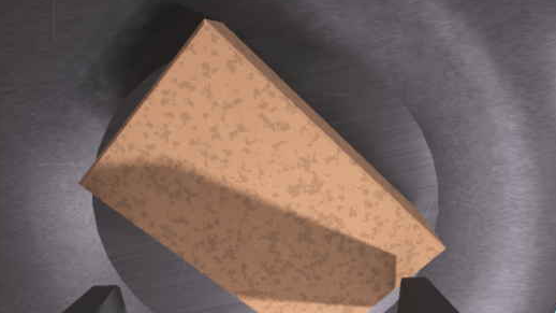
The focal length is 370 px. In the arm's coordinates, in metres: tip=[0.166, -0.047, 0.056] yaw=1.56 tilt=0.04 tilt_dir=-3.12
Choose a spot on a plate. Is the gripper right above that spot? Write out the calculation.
Plate: pixel (370, 54)
Where the gripper would land: (263, 290)
Gap right in the image ≈ 0.031 m
Gap up in the image ≈ 0.060 m
Image right, in the arm's axes = (cos(yaw), sin(yaw)) = (cos(1.56), sin(1.56)) = (0.011, 1.000)
Image up, in the arm's axes = (-sin(yaw), cos(yaw)) = (-1.000, 0.011)
Move = gap right × image right + gap up × image up = 0.031 × (0.011, 1.000) + 0.060 × (-1.000, 0.011) = (-0.060, 0.032) m
Goal = tip + move = (0.166, -0.047) + (-0.060, 0.032) = (0.106, -0.015) m
Length of the move = √((-0.060)² + 0.032²) = 0.068 m
Lined up (within 0.02 m)? 0.068 ≥ 0.02, so no
